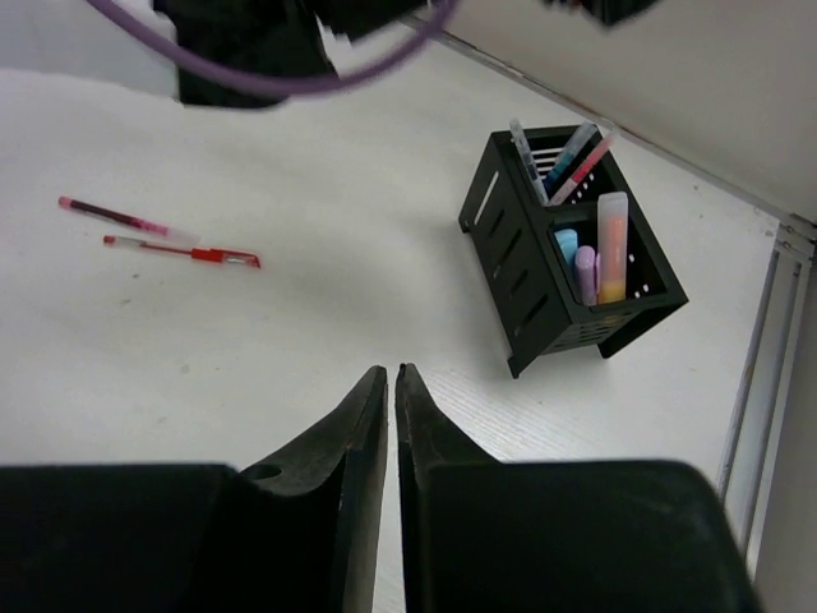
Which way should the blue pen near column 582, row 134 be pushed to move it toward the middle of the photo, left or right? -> Left.
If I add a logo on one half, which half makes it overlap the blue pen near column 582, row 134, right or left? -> Right.
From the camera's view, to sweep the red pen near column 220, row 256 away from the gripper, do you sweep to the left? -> Yes.
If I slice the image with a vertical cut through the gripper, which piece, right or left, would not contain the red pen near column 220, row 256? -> Right.
